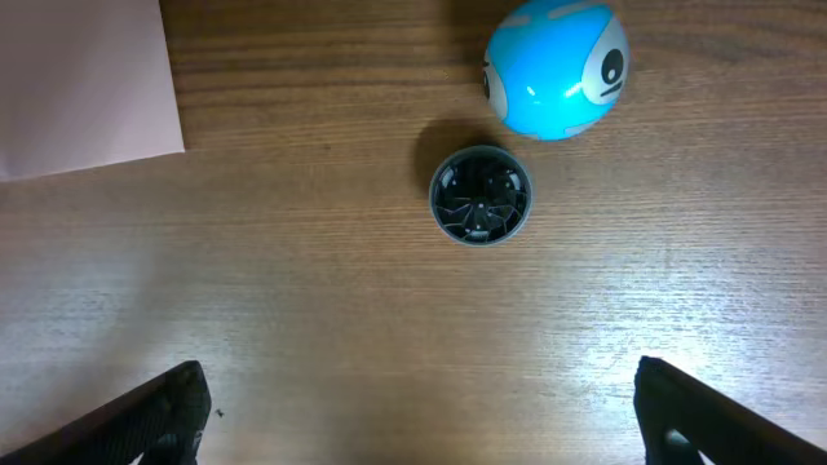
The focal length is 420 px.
Q1. Which direction, left or right, in the camera's frame, would you tell someone to slide the gripper so it sits level with the blue ball side to side?
A. right
B. left
A1. A

Q2. Seen through the front of a slide of this image, which side holds the blue ball, left or right?
A. right
B. left
A2. A

